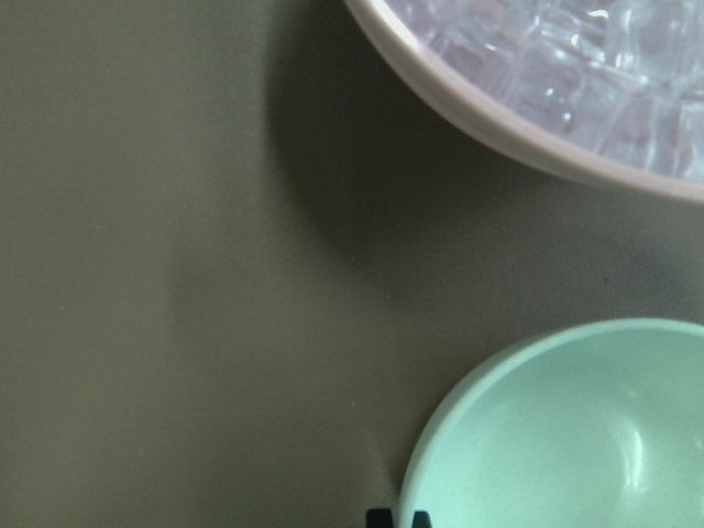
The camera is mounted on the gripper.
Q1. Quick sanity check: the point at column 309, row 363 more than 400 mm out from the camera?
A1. No.

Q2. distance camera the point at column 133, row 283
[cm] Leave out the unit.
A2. 19.0

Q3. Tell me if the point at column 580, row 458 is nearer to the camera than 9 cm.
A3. No.

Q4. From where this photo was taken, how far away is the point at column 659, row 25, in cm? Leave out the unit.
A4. 13.0

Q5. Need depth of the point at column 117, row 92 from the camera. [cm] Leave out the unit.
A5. 18.7

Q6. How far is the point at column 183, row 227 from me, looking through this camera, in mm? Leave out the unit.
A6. 189

